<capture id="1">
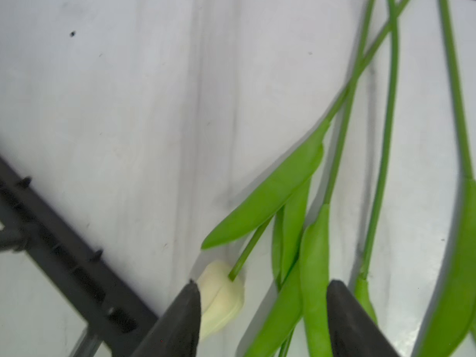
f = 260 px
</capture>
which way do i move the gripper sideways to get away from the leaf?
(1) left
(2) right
(1)
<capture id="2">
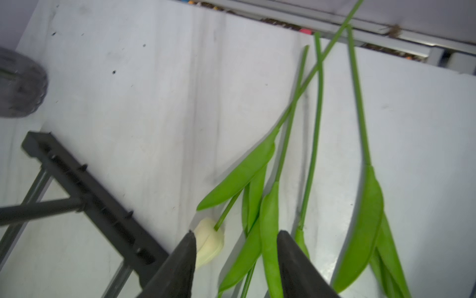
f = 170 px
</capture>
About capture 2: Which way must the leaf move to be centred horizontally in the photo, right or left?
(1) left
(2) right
(1)
